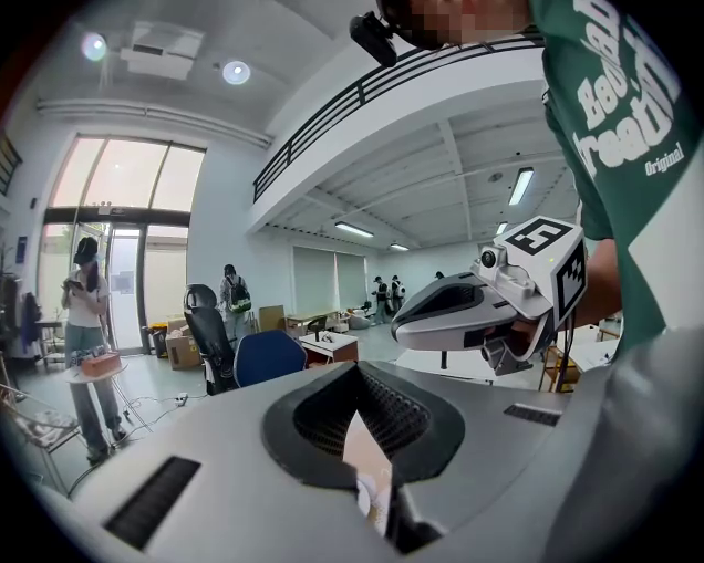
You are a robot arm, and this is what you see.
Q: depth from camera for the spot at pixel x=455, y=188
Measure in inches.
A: 92.7 inches.
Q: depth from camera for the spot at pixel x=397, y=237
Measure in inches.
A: 181.6 inches.
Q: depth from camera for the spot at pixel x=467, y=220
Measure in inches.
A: 129.0 inches.
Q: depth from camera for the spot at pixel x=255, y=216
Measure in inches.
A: 109.7 inches.
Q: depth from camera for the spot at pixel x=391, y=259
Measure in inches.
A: 250.3 inches.
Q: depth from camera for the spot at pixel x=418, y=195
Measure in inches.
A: 104.9 inches.
